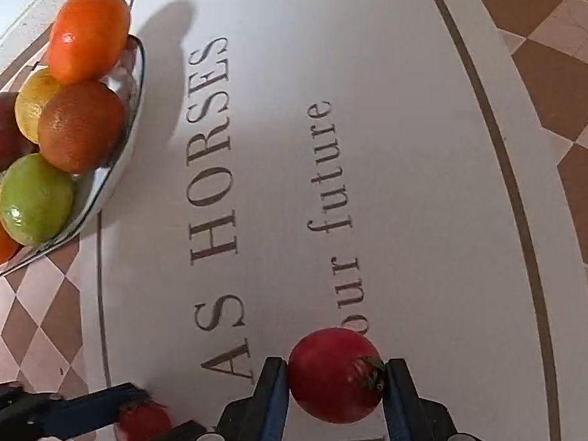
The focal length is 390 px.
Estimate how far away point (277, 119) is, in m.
0.181
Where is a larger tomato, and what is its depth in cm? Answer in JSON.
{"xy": [335, 369], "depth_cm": 11.1}
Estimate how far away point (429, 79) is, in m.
0.161
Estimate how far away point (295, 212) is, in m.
0.171
